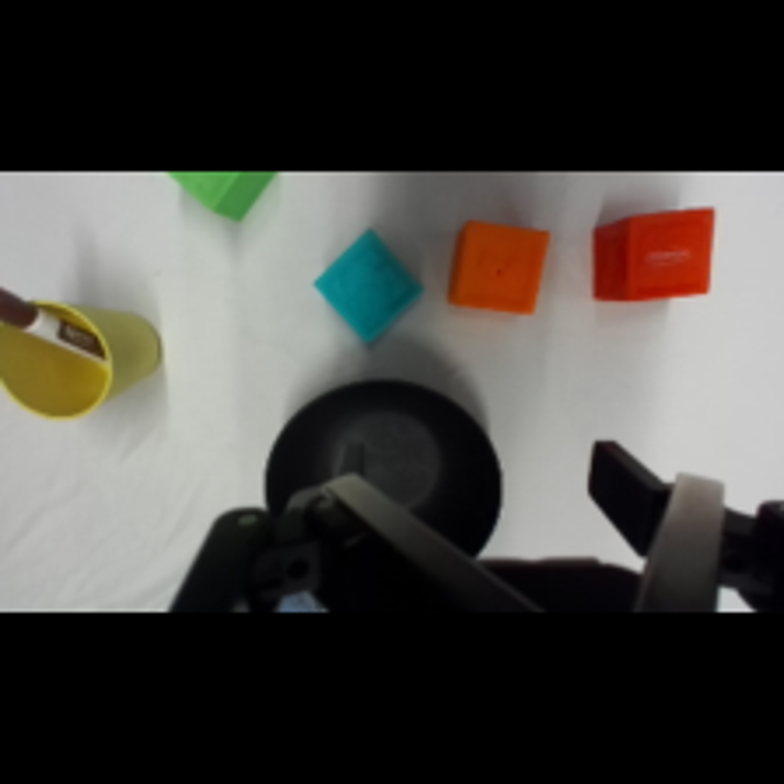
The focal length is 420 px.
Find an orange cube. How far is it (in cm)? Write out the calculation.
Position in the image: (495, 267)
Edge pixels: (455, 261), (541, 275)
Span in the image = sqrt((541 - 455)^2 + (275 - 261)^2) = 87 px
Actual span: about 5.9 cm
Distance = focal length * actual span / span in the image = 420 * 5.9 / 87 = 28.5 cm
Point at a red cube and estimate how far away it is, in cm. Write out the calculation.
Position in the image: (666, 253)
Edge pixels: (654, 215), (654, 299)
Span in the image = 299 - 215 = 84 px
Actual span: about 5.4 cm
Distance = focal length * actual span / span in the image = 420 * 5.4 / 84 = 27.0 cm
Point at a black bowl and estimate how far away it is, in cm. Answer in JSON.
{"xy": [418, 446], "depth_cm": 35.9}
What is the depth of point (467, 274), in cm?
28.6
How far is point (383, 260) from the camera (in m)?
0.285
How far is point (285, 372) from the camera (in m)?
0.351
